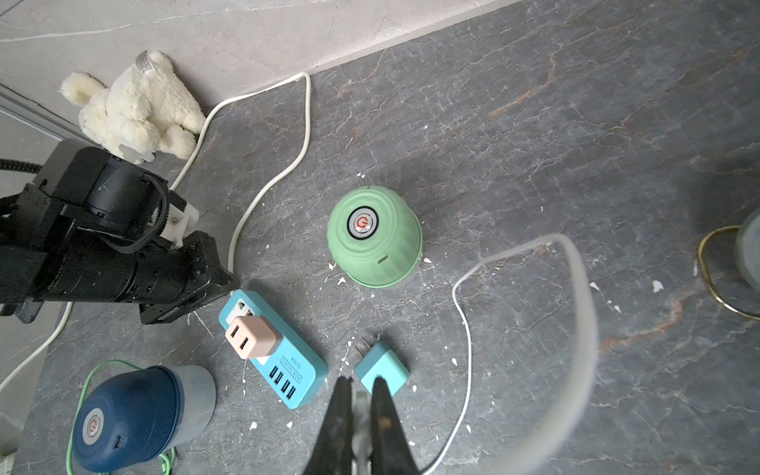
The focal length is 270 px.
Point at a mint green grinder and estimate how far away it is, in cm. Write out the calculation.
Location: (373, 226)
Endpoints: (340, 266), (410, 208)
Apparent size = sqrt((410 - 340)^2 + (266 - 208)^2) = 91 px
Physical size ≈ 7.9 cm
Depth = focal length * physical size / apparent size = 270 * 7.9 / 91 = 23.4 cm
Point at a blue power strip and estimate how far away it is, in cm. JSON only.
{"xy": [294, 370], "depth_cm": 30.2}
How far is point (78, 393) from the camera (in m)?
0.439
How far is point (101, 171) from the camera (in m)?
0.193
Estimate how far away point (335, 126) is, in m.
0.426
